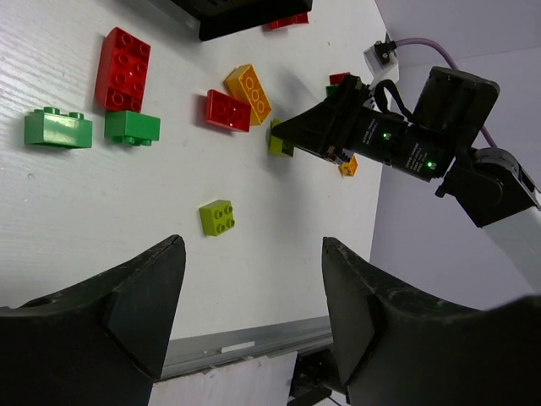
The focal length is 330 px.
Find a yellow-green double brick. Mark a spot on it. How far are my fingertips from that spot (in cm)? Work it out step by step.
Where the fingertips would meet: pixel (252, 243), depth ≈ 14.9 cm
Yellow-green double brick: pixel (216, 215), depth ≈ 35.6 cm
Ahead = object depth - fingertip depth = 35.6 - 14.9 = 20.7 cm
Right of the fingertips ≈ -4.5 cm
Down from the fingertips ≈ -0.7 cm
Total distance = √(ahead² + right² + down²) = √(20.7² + (-4.5)² + (-0.7)²) = 21.2 cm
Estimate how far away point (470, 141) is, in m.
0.341
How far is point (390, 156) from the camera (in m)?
0.387
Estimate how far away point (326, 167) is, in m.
0.607
